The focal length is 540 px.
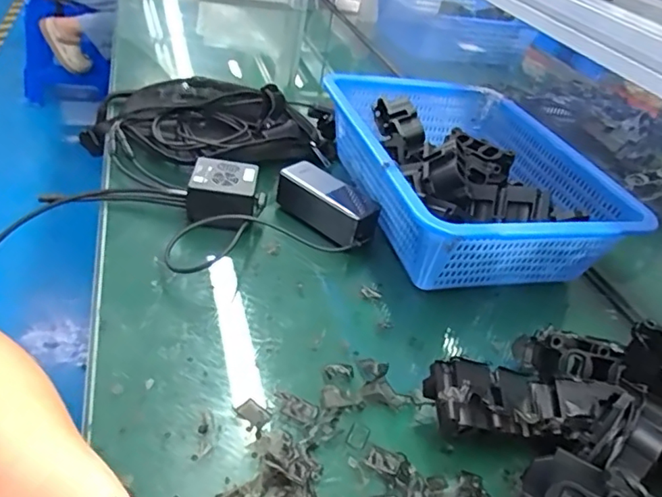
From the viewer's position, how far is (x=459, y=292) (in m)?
0.629

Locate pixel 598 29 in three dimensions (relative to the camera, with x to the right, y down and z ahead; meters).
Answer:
(0.261, -0.214, 0.522)

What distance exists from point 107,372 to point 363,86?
0.559 meters

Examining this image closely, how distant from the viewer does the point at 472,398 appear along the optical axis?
43.5cm

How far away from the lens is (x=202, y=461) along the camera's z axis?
1.323ft

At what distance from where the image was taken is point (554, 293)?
0.703 meters

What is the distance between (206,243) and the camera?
0.610m

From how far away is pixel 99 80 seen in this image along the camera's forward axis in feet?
8.608

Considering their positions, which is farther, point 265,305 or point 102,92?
point 102,92

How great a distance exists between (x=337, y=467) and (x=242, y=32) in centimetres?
148.8

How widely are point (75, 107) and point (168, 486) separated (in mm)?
2659

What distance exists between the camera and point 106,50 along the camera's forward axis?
2.593 metres

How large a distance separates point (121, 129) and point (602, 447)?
67.8 cm

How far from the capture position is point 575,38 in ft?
1.819

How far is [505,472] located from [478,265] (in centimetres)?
22.2

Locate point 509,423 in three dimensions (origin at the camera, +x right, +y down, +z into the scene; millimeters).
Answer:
(146, 143, 438)

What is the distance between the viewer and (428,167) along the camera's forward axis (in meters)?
0.652

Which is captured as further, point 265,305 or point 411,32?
point 411,32

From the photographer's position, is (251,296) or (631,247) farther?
(631,247)

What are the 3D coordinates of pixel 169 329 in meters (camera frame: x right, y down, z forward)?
(-0.152, 0.076, 0.502)

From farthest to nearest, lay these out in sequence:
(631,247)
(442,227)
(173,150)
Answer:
(631,247), (173,150), (442,227)

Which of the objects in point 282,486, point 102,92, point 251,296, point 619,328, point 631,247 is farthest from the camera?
point 102,92

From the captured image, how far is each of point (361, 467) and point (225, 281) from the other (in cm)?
124.2
